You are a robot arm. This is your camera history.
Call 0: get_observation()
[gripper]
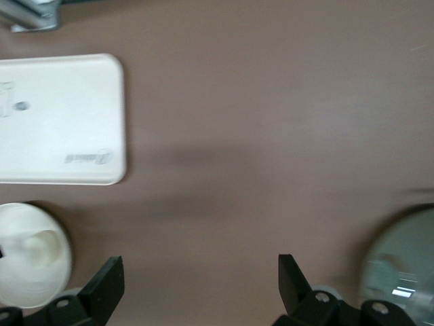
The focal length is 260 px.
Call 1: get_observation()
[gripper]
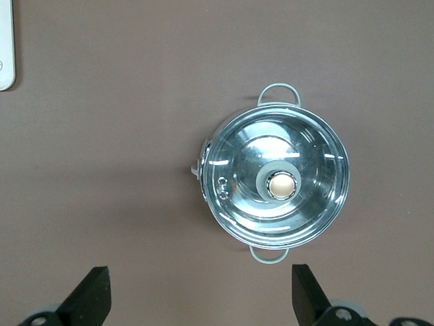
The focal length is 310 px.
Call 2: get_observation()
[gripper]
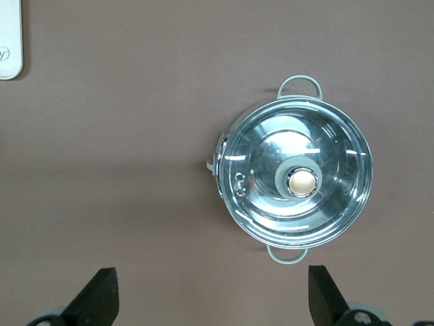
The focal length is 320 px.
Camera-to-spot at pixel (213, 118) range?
0.630m.
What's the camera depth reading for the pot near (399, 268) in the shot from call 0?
0.335m.
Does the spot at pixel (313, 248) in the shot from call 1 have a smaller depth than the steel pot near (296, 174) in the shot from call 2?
No.
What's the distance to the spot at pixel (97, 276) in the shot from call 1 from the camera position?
0.141m.
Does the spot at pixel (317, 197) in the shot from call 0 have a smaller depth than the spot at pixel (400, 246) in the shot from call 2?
Yes.
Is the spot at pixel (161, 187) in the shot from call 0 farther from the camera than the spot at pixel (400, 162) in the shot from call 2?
No.
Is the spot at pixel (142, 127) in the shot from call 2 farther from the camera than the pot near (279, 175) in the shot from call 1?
Yes.
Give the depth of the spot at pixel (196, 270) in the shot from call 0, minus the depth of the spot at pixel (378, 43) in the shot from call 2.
-0.136m.
